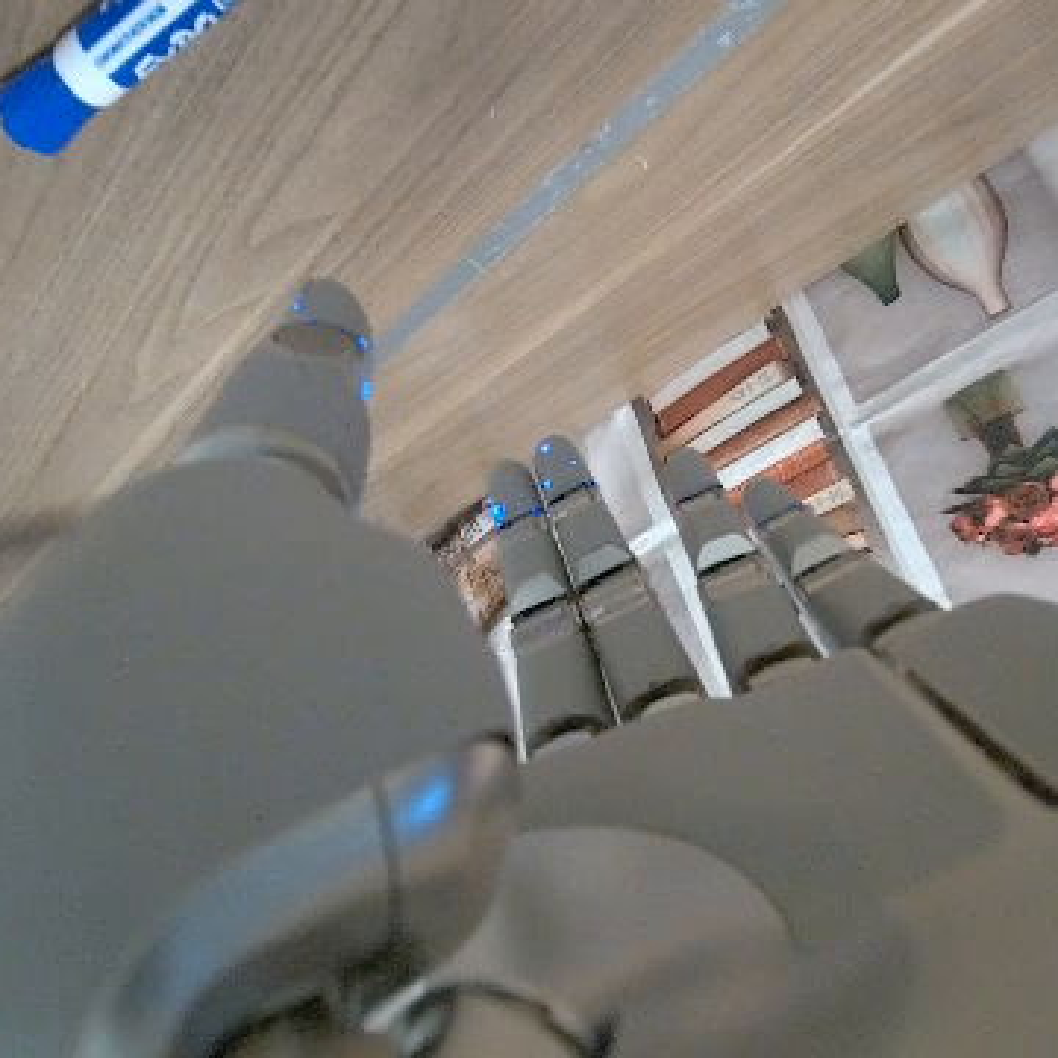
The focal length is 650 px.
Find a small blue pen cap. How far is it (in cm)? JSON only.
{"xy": [42, 107], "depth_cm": 19.5}
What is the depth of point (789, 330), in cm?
51.8
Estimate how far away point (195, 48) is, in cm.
21.0
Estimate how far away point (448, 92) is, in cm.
25.4
